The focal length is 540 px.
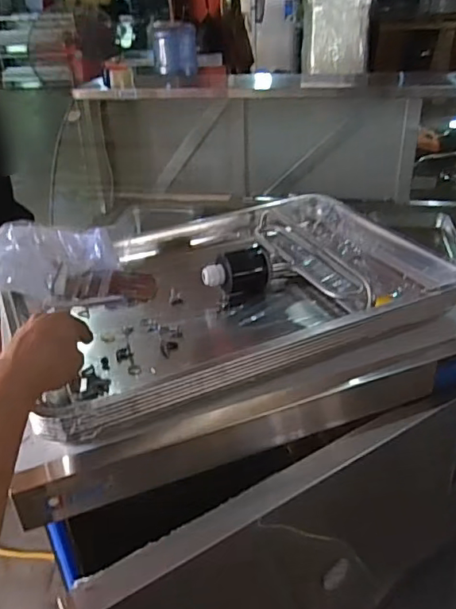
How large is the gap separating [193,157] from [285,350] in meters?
1.710

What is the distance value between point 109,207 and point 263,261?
1.532 m

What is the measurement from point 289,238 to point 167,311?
0.889 ft

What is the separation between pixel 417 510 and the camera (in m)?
1.378

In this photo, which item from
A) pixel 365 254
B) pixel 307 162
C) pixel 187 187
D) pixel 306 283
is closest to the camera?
pixel 306 283

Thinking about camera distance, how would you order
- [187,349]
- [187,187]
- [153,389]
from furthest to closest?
[187,187], [187,349], [153,389]

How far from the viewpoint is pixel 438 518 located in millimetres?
1344

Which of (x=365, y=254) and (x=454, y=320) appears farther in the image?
(x=365, y=254)

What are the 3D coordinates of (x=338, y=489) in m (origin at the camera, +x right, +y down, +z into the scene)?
(0.298, 0.496, 1.474)

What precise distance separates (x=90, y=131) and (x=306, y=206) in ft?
4.355

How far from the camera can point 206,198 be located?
2232 mm

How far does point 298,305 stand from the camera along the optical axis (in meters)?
0.794

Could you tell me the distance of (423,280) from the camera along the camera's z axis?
79.7cm

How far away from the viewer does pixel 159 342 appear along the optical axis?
2.306ft

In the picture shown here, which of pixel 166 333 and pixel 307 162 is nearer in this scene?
pixel 166 333

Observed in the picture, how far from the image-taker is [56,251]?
857mm

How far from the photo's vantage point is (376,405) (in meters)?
0.730

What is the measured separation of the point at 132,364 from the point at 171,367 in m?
0.048

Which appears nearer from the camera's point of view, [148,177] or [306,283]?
[306,283]

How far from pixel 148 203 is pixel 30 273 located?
156.9 cm

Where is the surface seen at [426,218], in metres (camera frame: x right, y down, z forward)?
(0.800, -0.349, 2.174)

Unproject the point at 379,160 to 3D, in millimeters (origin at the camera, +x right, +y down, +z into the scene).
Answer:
(599, -569, 2126)

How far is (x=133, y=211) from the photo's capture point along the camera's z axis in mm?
2280
